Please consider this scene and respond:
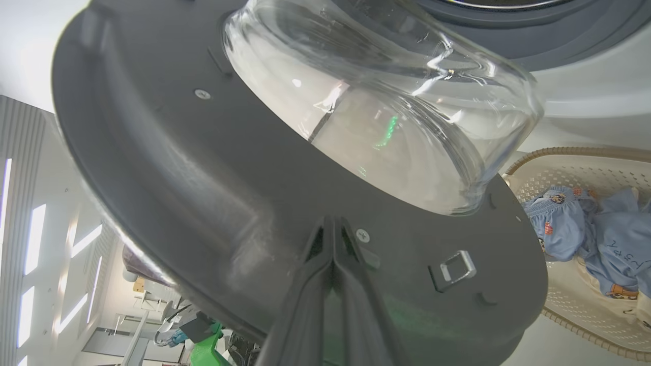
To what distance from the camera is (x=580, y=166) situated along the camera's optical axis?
0.369m

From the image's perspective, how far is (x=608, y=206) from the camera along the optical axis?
34.6 centimetres

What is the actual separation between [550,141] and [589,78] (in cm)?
18.9

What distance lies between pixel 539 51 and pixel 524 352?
0.486 metres

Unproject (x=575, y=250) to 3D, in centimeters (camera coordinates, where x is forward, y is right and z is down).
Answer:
(34.5, 35.6, 9.4)

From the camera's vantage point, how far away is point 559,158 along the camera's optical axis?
1.243 ft

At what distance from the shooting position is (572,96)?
0.873 feet

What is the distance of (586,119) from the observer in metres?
0.275

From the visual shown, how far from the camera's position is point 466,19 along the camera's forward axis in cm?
32.9

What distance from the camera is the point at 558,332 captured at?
39.5 centimetres

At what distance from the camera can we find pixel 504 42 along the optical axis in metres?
0.286

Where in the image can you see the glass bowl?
(396, 112)

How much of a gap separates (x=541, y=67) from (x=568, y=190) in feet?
0.723

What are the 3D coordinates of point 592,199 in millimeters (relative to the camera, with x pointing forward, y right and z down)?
(371, 411, 23)

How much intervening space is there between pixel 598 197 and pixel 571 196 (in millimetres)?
76
